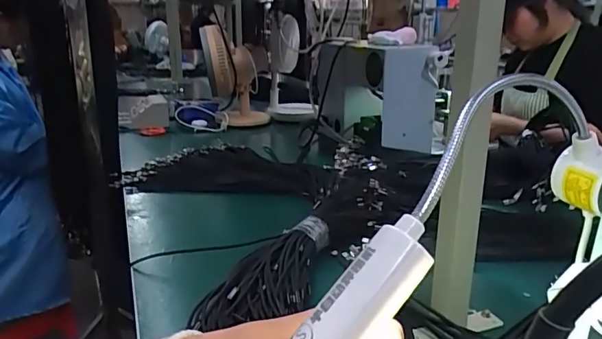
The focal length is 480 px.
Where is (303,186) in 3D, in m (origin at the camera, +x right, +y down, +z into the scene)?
(0.005, 0.037, 1.021)

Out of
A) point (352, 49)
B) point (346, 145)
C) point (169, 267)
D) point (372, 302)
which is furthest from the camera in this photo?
point (352, 49)

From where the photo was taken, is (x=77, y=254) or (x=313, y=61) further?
(x=313, y=61)

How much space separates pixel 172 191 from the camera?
3.495ft

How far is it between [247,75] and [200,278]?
1143mm

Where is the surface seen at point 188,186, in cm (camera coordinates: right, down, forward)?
(-25.6, 3.8, 109.5)

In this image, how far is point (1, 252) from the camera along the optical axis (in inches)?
55.48

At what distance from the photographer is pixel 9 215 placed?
1.429 m

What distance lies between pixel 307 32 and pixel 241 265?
1.799 metres

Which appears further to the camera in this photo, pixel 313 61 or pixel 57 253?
pixel 313 61

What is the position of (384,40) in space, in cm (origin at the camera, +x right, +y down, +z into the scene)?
(22.3, -34.1, 127.3)

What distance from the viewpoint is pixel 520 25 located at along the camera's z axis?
1.233 meters

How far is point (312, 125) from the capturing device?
65.60 inches

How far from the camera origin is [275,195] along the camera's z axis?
3.445 feet

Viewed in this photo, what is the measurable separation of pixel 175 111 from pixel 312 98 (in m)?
0.513

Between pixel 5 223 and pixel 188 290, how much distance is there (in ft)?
3.187

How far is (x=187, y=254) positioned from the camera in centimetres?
71.5

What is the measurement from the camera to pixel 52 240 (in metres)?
1.559

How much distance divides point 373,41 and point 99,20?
0.689 meters

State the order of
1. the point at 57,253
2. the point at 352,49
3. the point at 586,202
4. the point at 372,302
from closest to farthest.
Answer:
the point at 372,302 → the point at 586,202 → the point at 352,49 → the point at 57,253

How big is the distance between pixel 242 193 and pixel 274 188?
0.247 ft

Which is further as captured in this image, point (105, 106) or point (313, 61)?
point (313, 61)

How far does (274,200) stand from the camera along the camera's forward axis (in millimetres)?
1021
